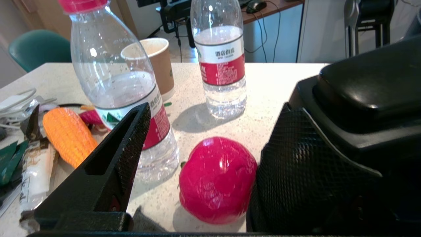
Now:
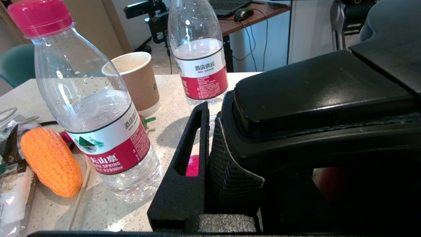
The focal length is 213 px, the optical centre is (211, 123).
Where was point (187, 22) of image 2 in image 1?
[210, 8]
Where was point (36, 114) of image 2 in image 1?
[52, 96]
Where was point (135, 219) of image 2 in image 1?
[153, 197]
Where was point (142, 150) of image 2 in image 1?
[163, 131]
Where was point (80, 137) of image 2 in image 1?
[108, 113]
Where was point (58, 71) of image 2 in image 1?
[92, 49]
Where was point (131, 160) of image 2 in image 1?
[152, 139]
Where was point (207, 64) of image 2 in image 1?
[227, 50]
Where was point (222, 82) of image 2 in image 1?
[240, 69]
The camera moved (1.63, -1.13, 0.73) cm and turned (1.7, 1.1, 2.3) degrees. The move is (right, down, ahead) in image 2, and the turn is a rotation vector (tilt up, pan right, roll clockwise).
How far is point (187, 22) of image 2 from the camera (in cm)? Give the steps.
Same point in image 1: (210, 8)
Lens distortion: small
With the camera's turn undone = (210, 8) rotated by (-1.7, -1.1, -2.3) degrees = (202, 16)
Shift in x = 202 - 187 = 15 px
Pixels from centre = 202 - 211 = -9 px
Depth = (focal length * move right - pixels from centre * move ahead) / shift = (213 * 1.63 - (-9) * 0.73) / 15 = (347.19 - (-6.57)) / 15 = 353.76 / 15 = 23.6 cm
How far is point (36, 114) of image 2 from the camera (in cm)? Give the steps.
Same point in image 1: (52, 96)
Lens distortion: small
With the camera's turn undone = (52, 96) rotated by (-1.7, -1.1, -2.3) degrees = (45, 109)
Shift in x = 45 - 36 = 9 px, too small to triangulate
Depth by eye ~ 44.8 cm
